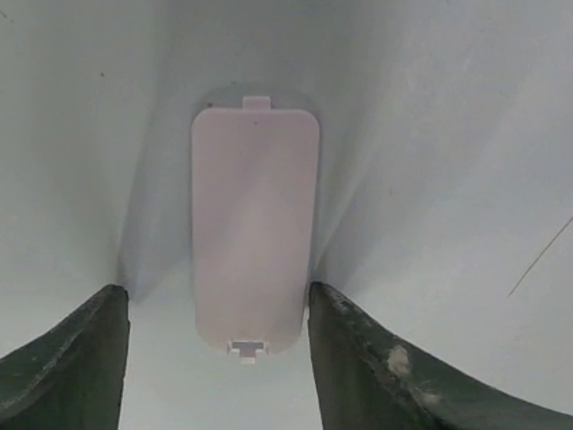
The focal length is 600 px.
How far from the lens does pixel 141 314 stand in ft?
0.499

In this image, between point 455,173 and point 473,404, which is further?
point 455,173

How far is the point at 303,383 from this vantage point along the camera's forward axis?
16.5cm

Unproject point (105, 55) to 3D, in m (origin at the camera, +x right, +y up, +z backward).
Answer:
(-0.038, 0.033, -0.122)

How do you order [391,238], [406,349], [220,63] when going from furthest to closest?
[391,238], [220,63], [406,349]

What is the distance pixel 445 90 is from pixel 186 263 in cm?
7.1

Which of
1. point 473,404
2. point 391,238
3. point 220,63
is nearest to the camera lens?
point 473,404

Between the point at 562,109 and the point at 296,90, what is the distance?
5.6cm

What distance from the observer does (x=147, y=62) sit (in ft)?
0.404

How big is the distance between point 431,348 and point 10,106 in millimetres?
119

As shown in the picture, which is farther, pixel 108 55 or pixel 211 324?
pixel 211 324

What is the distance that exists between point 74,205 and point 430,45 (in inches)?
3.37

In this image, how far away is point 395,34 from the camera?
12.4 centimetres

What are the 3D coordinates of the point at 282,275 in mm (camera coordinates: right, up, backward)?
(-1, -15, -148)

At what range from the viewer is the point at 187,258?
5.71 inches

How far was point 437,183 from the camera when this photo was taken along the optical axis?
5.49 inches

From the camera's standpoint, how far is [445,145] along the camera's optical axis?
135 millimetres

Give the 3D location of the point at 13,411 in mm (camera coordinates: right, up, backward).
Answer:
(-33, -23, -68)

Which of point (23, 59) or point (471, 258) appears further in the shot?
point (471, 258)

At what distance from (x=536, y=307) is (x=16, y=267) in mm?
131

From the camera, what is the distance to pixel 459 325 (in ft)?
0.517

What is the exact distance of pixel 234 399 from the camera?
16.6 cm

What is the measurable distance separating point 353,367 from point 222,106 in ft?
0.200
